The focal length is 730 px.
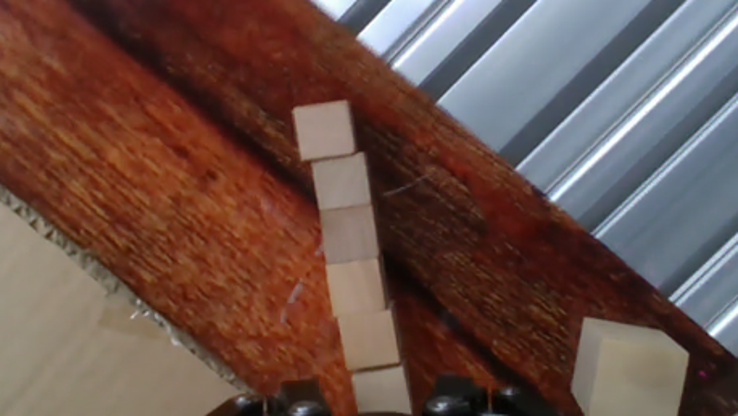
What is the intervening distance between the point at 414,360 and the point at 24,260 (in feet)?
0.511

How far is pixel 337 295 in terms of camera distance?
267 mm

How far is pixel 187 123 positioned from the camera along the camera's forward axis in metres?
0.284

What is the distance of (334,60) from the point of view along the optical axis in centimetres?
27.9

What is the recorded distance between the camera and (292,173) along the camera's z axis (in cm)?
28.4

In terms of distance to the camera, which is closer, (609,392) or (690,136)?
(609,392)

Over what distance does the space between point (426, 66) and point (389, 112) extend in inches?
0.88

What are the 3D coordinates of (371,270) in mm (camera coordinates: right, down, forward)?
(1, 23, 265)

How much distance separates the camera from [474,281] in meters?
0.283

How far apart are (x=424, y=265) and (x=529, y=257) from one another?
0.041 m

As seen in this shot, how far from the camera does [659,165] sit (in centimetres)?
27.5

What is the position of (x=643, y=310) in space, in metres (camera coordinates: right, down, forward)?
(0.106, 0.039, 0.280)

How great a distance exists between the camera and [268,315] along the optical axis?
289 millimetres

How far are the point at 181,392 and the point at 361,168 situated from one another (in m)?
0.113

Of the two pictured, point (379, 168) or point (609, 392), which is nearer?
point (609, 392)

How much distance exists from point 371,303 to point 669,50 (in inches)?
5.78

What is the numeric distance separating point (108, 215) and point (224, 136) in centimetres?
5.6

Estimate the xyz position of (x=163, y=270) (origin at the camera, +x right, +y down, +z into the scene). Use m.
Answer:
(-0.081, 0.024, 0.290)

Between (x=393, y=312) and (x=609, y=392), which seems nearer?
(x=609, y=392)

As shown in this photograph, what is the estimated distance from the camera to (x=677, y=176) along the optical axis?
0.902ft

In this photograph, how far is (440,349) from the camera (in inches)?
11.23
